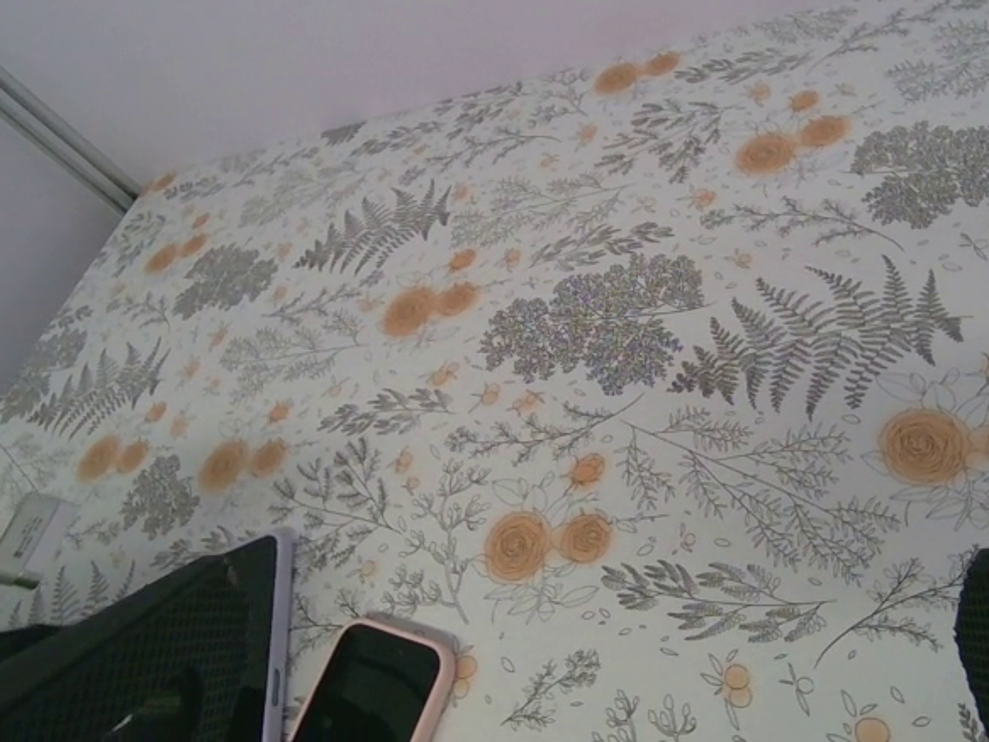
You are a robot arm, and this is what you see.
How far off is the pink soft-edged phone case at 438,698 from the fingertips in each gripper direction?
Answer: To get to the pink soft-edged phone case at 438,698: 8.3 centimetres left, 24.1 centimetres down and 17.4 centimetres forward.
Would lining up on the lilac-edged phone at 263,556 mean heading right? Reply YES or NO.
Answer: NO
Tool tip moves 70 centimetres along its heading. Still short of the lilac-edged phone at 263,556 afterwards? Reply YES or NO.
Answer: NO
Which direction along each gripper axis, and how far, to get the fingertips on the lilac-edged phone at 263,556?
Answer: Measured from the fingertips in the tool frame, the lilac-edged phone at 263,556 lies 21.1 centimetres left, 23.7 centimetres down and 26.7 centimetres forward.
